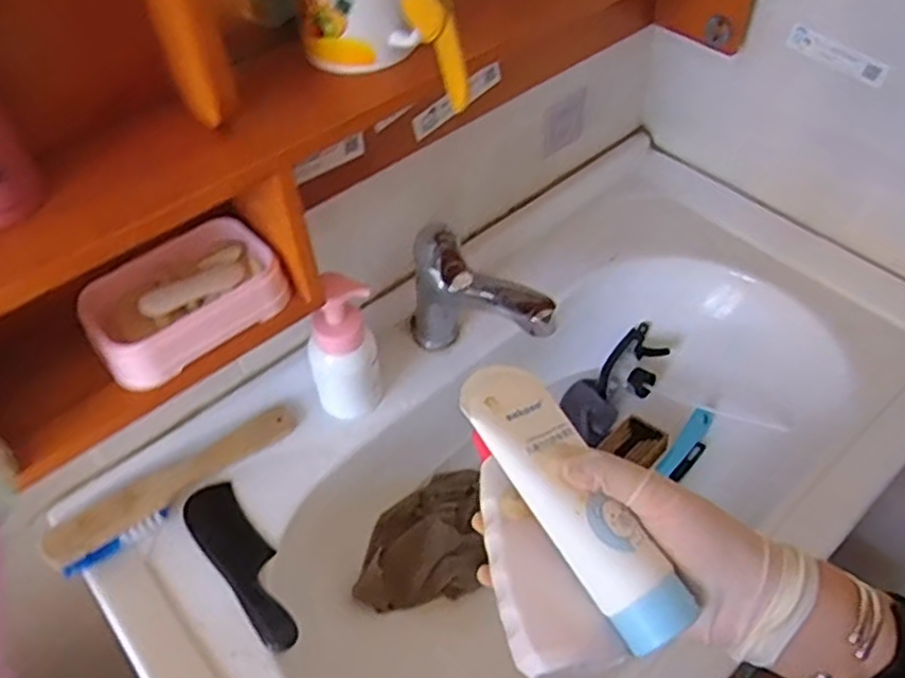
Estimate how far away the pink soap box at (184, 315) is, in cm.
53.7
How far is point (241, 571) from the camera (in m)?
0.63
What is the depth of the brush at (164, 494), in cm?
66.7
